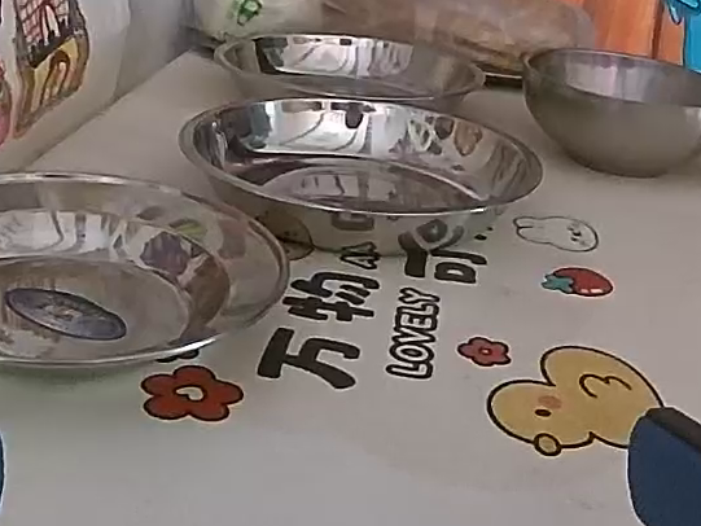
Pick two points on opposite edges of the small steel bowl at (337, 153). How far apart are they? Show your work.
Physical span ≈ 15.1 cm
Opposite edges: (200, 170), (542, 178)
Span in the image = √((542 - 200)² + (178 - 170)²) = 342 px
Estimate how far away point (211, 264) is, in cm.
35.6
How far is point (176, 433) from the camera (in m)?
0.275
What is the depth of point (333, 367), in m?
0.318
